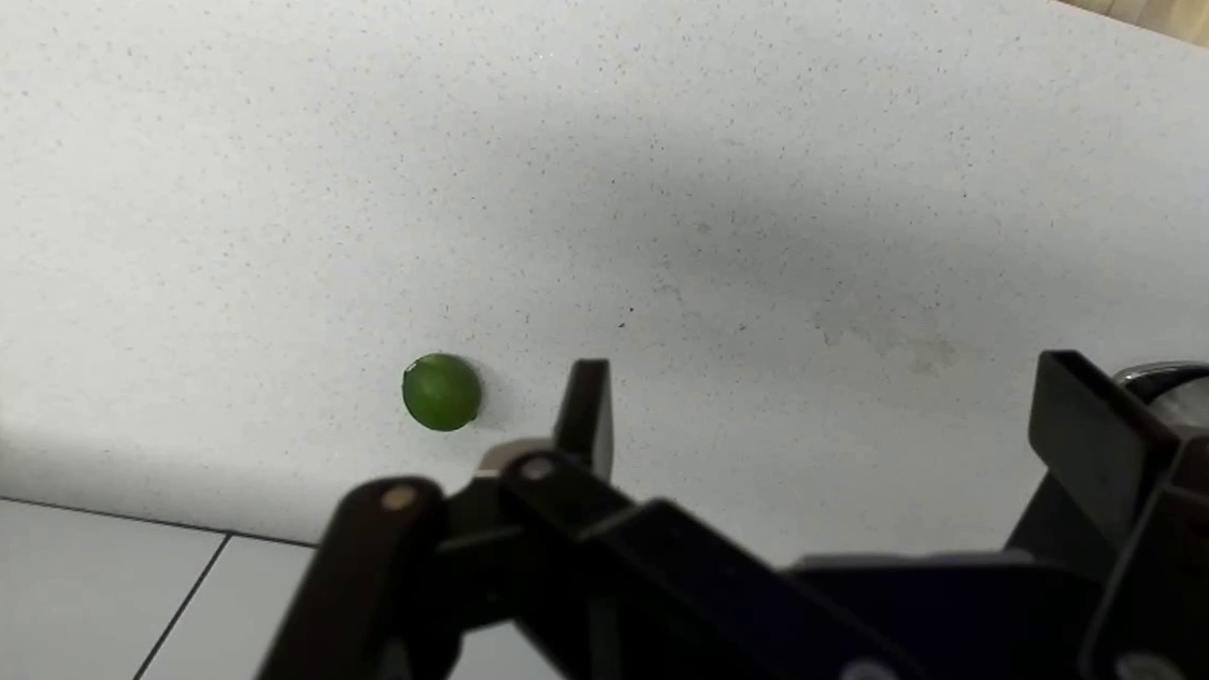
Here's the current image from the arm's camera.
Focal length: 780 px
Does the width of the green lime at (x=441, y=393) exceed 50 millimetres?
Yes
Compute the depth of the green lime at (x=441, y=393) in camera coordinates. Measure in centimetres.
Approximately 62.6 centimetres
